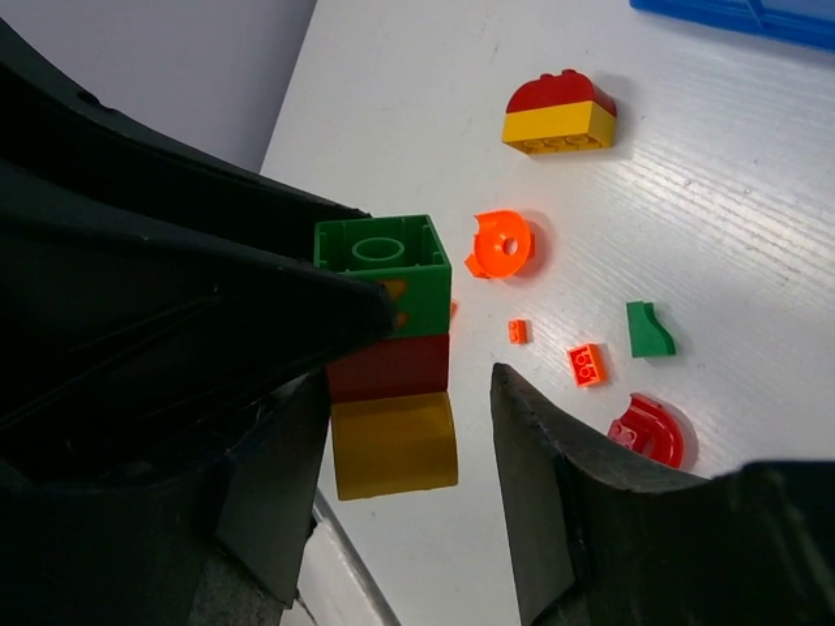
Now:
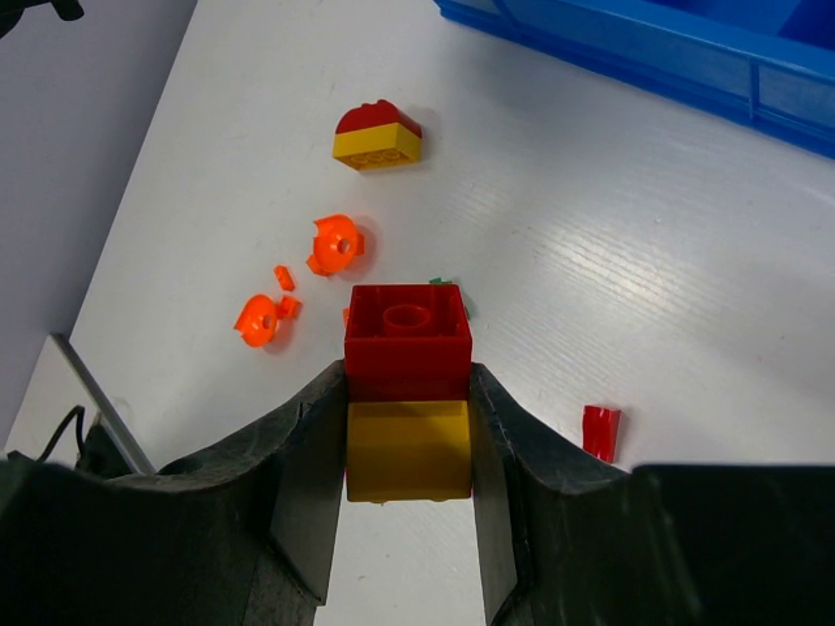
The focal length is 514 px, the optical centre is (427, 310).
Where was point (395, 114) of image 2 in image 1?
[589, 89]
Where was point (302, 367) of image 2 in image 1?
[456, 377]
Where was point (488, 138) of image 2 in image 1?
[716, 119]
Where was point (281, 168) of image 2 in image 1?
[432, 148]
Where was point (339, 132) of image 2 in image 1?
[511, 111]
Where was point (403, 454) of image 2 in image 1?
moved
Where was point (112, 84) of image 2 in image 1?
[250, 52]
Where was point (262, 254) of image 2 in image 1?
hidden
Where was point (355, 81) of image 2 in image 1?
[525, 42]
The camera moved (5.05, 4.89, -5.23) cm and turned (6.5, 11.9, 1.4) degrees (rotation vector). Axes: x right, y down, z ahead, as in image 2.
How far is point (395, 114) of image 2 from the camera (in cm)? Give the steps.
Same point in image 1: (589, 89)
Lens distortion: small
With the camera's turn undone = (589, 89) rotated by (-6.5, -11.9, -1.4) degrees = (469, 160)
Shift in x = 469 - 395 = 74 px
Pixels from centre = 469 - 427 = 42 px
Depth = (focal length · move right - pixels from centre · move ahead) / shift = (514 · 5.05 - 42 · (-5.23)) / 74 = (2595.7 - (-219.66)) / 74 = 2815.36 / 74 = 38.0 cm
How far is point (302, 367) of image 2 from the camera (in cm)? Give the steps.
Same point in image 1: (456, 377)
Lens distortion: small
With the camera's turn undone = (456, 377) rotated by (-6.5, -11.9, -1.4) degrees = (350, 439)
Shift in y = 439 - 367 = 72 px
Pixels from centre = 439 - 310 = 129 px
Depth = (focal length · move down - pixels from centre · move ahead) / shift = (514 · 4.89 - 129 · (-5.23)) / 72 = (2513.46 - (-674.67)) / 72 = 3188.13 / 72 = 44.3 cm
